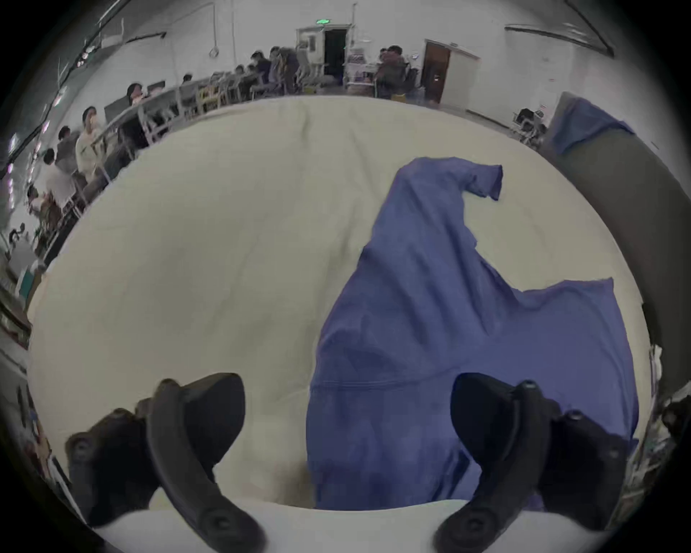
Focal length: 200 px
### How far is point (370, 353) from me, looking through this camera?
~4.8 inches

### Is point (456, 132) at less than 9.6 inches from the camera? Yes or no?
No

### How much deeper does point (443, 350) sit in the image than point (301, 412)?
~1.0 inches

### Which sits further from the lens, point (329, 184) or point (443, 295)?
Point (329, 184)

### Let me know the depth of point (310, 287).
~5.8 inches

